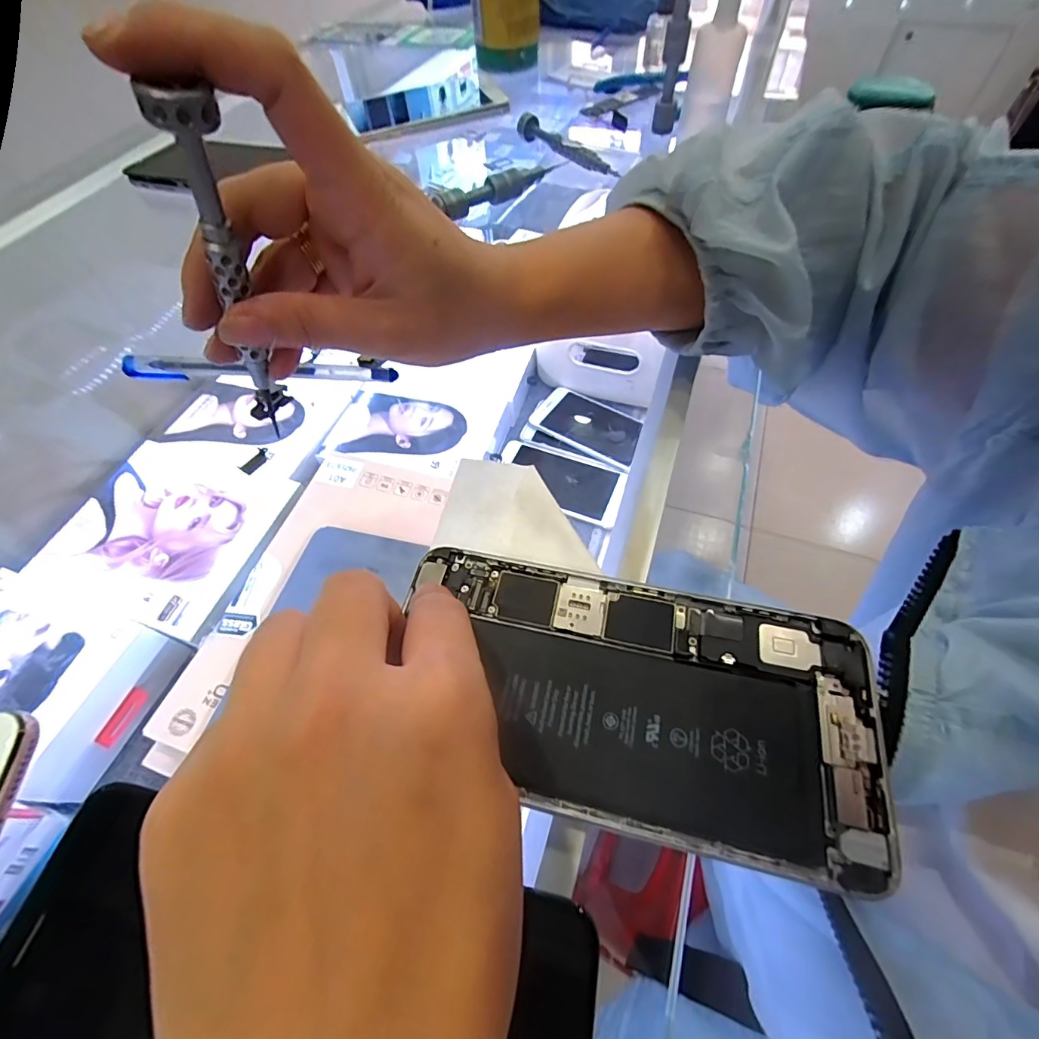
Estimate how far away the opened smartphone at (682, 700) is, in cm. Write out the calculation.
Edge pixels: (406, 600), (876, 691)
True size across the line of sight ≈ 15.6 cm
Size in pixels = sqrt((876 - 406)^2 + (691 - 600)^2) = 479 px
Focal length ≈ 480 px
Depth = focal length * true size / size in pixels = 480 * 15.6 / 479 = 15.6 cm
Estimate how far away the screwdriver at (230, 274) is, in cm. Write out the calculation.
Edge pixels: (146, 82), (278, 435)
True size across the line of sight ≈ 13.3 cm
Size in pixels = sqrt((278 - 146)^2 + (435 - 82)^2) = 377 px
Depth = focal length * true size / size in pixels = 480 * 13.3 / 377 = 16.9 cm
